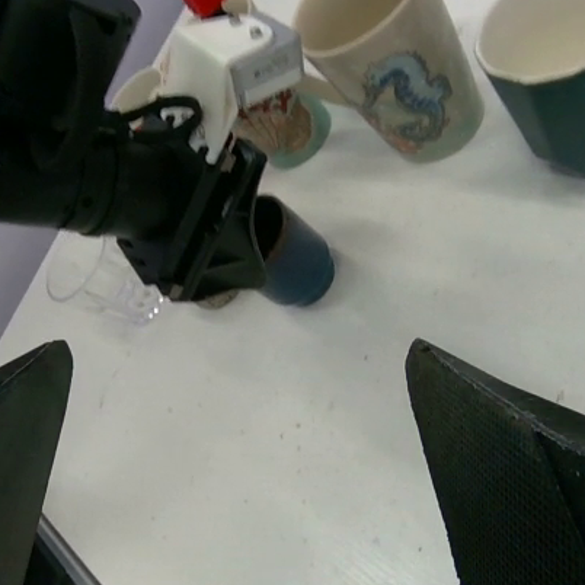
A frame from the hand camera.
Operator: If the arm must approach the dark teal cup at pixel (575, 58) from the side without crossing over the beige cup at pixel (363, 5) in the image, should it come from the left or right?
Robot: right
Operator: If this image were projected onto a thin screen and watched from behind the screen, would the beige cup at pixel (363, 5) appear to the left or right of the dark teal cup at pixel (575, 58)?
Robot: right
